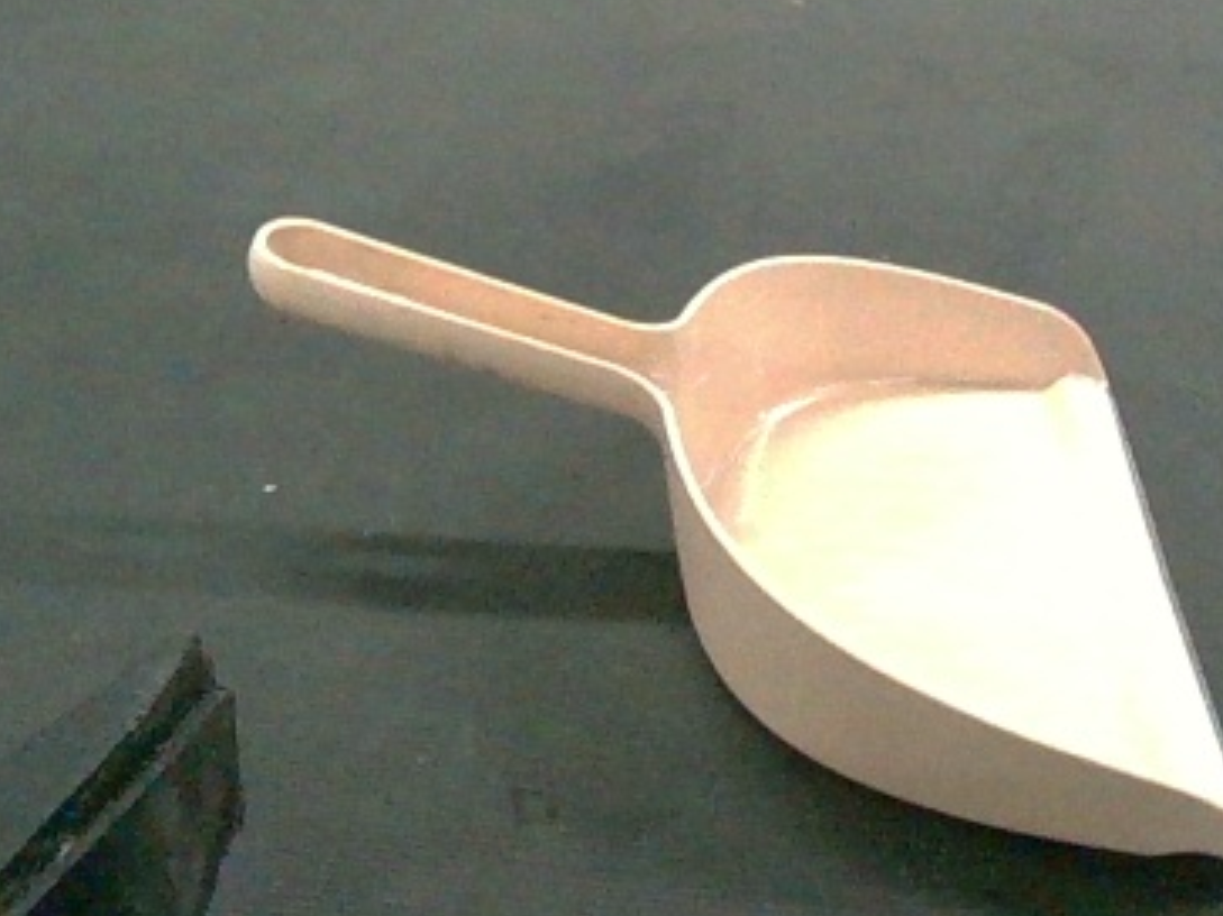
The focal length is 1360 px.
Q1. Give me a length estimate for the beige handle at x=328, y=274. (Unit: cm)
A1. 12.1 cm

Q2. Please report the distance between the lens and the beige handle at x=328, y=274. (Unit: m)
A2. 0.378 m

